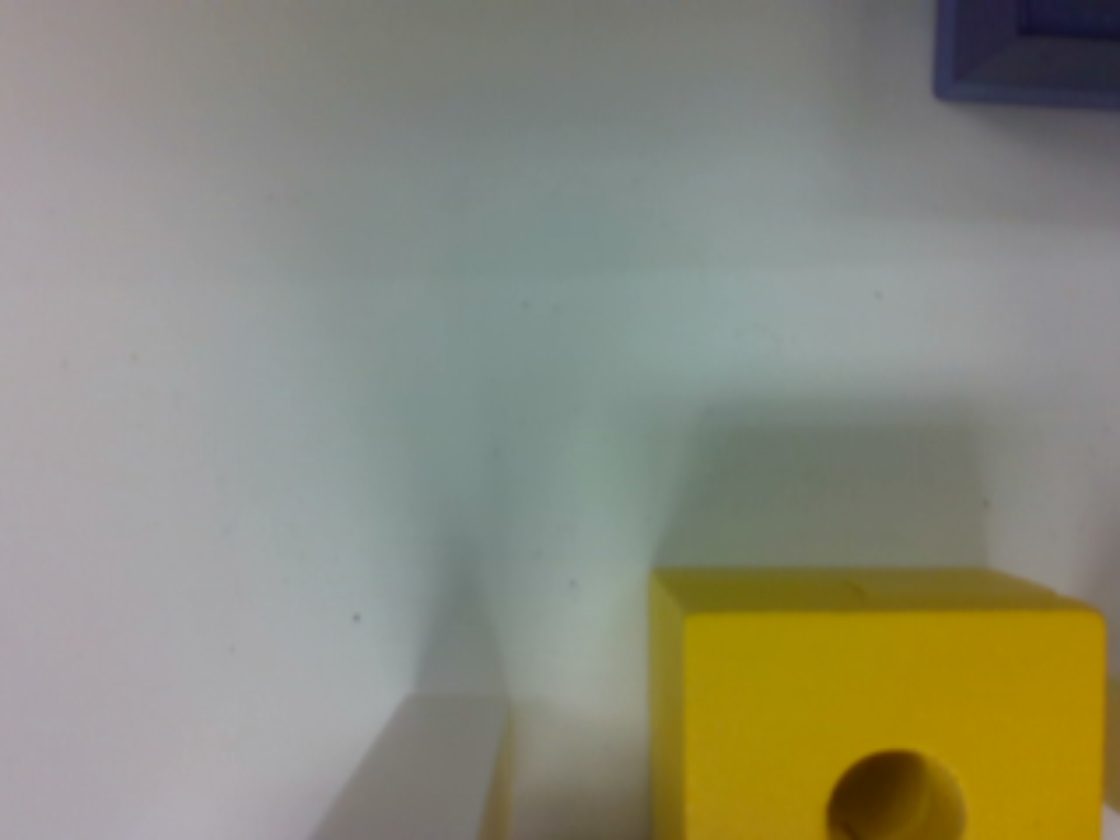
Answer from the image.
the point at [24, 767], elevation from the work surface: 0 mm.
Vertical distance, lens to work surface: 154 mm.
